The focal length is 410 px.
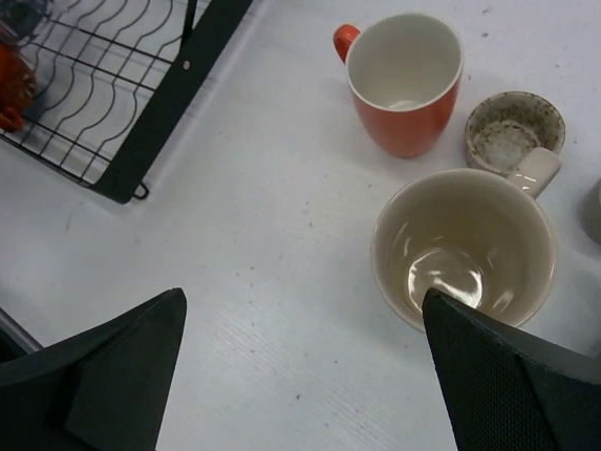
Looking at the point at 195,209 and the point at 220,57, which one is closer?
the point at 195,209

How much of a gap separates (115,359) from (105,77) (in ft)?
1.656

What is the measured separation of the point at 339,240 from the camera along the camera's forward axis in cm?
37.3

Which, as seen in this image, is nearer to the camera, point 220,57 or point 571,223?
point 571,223

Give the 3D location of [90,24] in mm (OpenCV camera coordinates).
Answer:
(-269, -257, 536)

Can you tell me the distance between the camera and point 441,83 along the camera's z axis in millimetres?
318

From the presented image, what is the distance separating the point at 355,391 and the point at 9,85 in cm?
49.4

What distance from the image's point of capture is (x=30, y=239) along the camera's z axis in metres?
0.474

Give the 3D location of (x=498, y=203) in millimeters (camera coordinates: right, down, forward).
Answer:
(110, -12, 226)

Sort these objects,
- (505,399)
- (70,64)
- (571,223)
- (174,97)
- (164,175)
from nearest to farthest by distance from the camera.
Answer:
(505,399) → (571,223) → (174,97) → (164,175) → (70,64)

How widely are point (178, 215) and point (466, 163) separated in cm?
28.2

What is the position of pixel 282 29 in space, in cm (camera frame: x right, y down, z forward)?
(-2.0, -21.4, 45.8)

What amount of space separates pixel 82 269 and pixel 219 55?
272 millimetres

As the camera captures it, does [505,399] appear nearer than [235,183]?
Yes

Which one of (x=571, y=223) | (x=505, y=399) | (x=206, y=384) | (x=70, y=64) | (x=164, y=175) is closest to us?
(x=505, y=399)

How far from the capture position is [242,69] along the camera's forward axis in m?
0.457

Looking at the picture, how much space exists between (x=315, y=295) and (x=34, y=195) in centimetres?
36.6

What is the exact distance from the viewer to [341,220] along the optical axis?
37.8cm

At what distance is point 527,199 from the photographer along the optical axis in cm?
21.1

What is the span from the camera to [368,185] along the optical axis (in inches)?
14.98

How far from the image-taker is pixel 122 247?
1.429 ft

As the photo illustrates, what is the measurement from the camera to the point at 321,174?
0.396m

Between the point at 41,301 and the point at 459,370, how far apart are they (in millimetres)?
469
